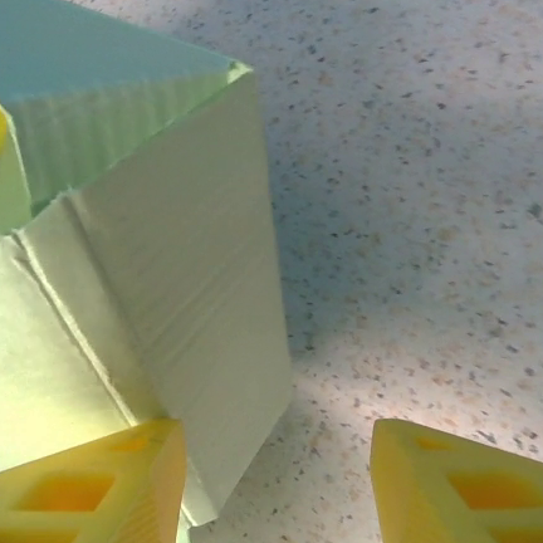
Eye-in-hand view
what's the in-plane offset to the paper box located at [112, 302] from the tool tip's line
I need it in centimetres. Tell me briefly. Needs 2.5 cm left and 3.3 cm up to point at the paper box located at [112, 302].
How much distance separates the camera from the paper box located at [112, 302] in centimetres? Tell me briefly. Depth: 7.5 cm.
